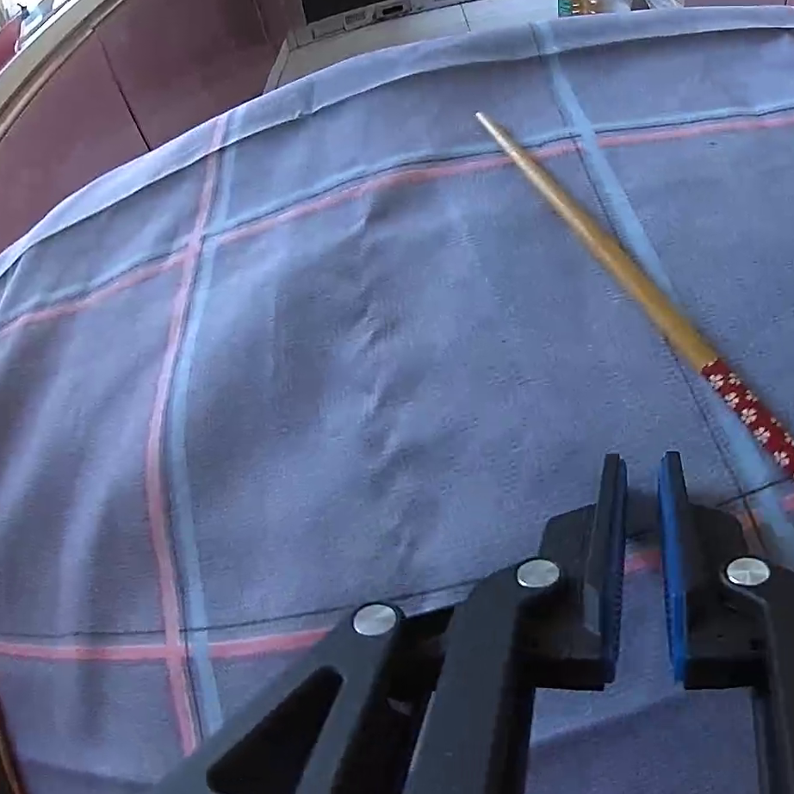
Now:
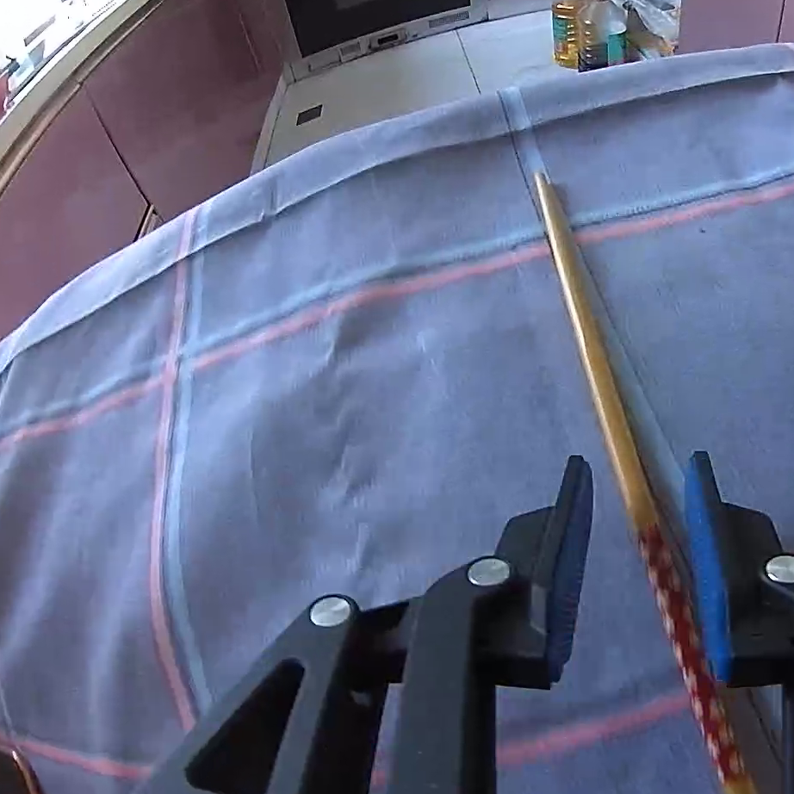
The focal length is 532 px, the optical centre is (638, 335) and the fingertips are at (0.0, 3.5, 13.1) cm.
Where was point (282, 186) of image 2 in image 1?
[318, 90]
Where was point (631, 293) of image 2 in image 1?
[650, 187]
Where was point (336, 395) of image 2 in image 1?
[364, 260]
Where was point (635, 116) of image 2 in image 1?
[652, 52]
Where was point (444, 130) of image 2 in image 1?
[477, 49]
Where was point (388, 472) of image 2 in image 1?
[412, 324]
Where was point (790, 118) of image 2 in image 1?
[793, 65]
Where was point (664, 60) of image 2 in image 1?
[679, 10]
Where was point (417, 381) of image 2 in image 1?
[444, 249]
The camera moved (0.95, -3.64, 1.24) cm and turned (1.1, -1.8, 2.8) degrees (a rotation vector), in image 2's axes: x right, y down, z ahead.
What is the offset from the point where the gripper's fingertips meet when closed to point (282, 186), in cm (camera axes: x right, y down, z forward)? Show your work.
Match in image 1: (318, 90)
Lens distortion: too large to triangulate
Depth: about 19.2 cm
Right of the camera: about -16.0 cm
Down from the camera: about -6.7 cm
From the fingertips = (right, down, depth) - fingertips = (-16.0, -6.7, 19.2) - (0.0, 3.5, 13.1) = (-16.0, -10.2, 6.1) cm
Is that point where the fingertips would close? no
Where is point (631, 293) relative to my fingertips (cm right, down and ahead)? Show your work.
Match in image 1: (650, 187)
Lens distortion: small
Corrected for the turn = (650, 187) rotated by (-1.1, 1.8, -2.8) degrees = (660, 197)
Shift in y = 197 - 293 = -96 px
Pixels from centre = 197 - 335 = -138 px
Depth = (focal length * move down - pixels from centre * move ahead) / shift = (532 * (-3.64) - (-138) * 1.24) / (-96) = (-1936.48 - (-171.12)) / (-96) = -1765.36 / (-96) = 18.4 cm
Right of the camera = (x - centre x) * depth / focal length = (631 - 638) * 18.4 / 532 = -0.2 cm
Down from the camera = (y - centre y) * depth / focal length = (293 - 335) * 18.4 / 532 = -1.5 cm
From the fingertips = (right, down, depth) - fingertips = (-0.2, -1.5, 18.4) - (0.0, 3.5, 13.1) = (-0.2, -5.0, 5.3) cm
Is that point where the fingertips would close? no
